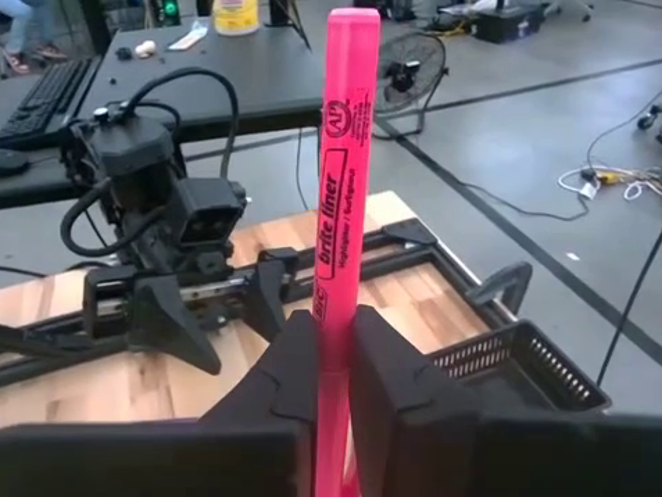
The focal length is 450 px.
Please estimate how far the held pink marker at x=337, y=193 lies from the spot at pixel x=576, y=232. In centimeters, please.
Around 233.3 centimeters.
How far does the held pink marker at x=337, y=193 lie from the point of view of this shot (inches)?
Around 3.6 inches.
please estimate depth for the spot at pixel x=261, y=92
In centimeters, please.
Around 80.7 centimeters.
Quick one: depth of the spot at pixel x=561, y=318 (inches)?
Around 68.8 inches.
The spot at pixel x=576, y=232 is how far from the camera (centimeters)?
Around 214.8 centimeters.
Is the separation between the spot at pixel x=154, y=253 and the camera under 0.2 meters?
No.
